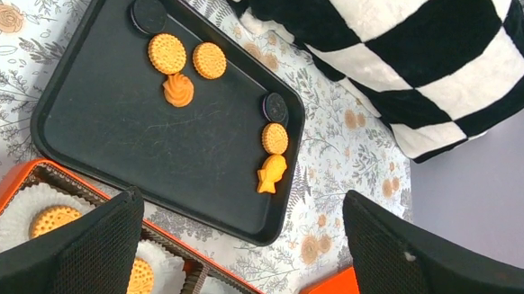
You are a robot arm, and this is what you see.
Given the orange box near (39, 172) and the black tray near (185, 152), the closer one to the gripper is the orange box.
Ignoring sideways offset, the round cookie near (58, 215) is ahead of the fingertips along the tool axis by 9.5 centimeters.
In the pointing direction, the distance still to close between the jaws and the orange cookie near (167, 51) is 29.8 centimeters.
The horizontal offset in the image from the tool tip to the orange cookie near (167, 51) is 9.6 centimeters to the left.
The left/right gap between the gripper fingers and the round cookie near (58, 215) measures 17.3 centimeters to the left.
